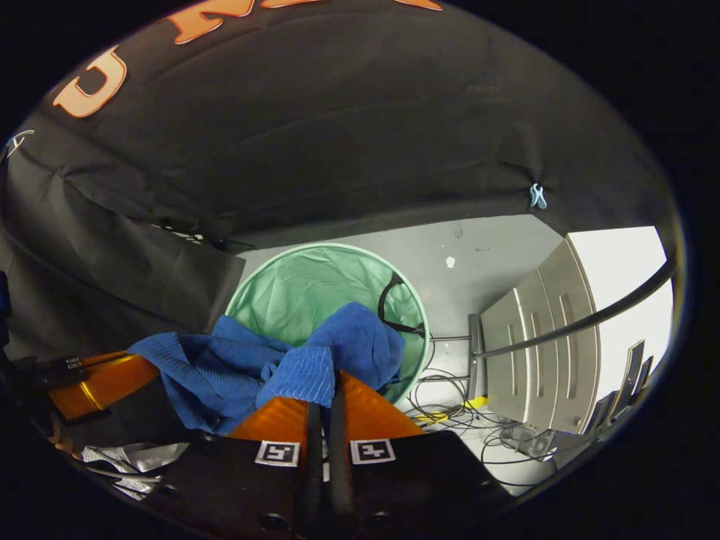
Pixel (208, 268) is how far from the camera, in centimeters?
99.3 cm
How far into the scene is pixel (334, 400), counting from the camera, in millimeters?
108 mm
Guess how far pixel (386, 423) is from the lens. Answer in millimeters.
86 mm
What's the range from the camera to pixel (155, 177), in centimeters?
51.6 cm
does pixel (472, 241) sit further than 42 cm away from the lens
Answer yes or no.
yes
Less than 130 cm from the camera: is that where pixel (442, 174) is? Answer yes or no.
yes
